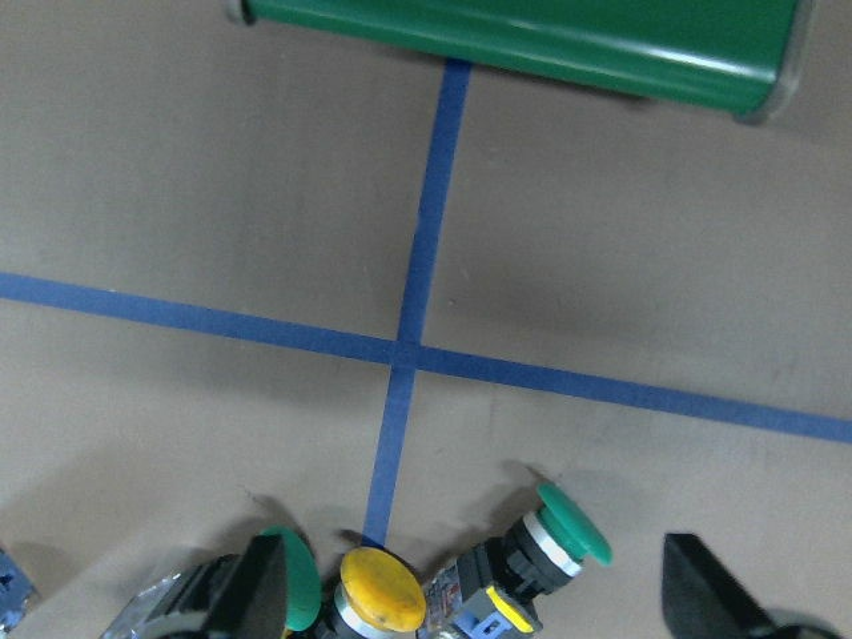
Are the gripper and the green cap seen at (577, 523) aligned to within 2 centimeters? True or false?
false

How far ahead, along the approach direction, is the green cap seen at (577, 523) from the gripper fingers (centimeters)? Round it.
7 centimeters

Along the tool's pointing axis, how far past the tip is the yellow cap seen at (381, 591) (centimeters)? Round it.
7 centimeters

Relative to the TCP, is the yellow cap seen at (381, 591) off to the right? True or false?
false

